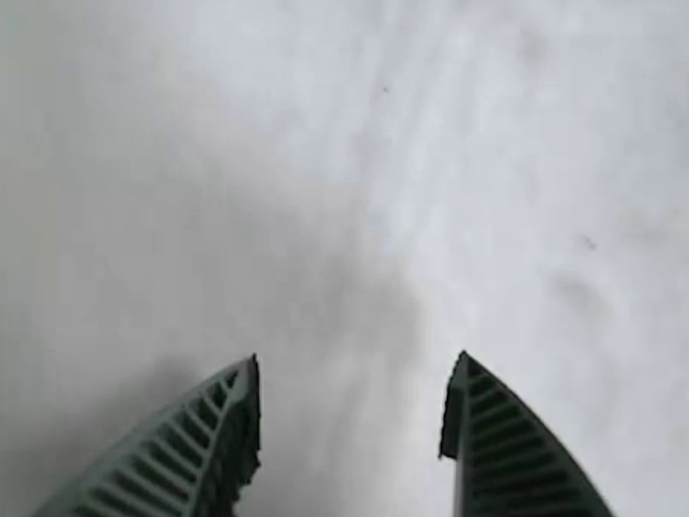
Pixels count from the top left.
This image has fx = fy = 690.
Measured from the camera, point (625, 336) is 12.7 cm away.
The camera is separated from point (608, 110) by 11.9 cm.
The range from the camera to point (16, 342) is 13.4 cm.
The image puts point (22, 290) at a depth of 13.1 cm.
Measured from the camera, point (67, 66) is 12.2 cm away.
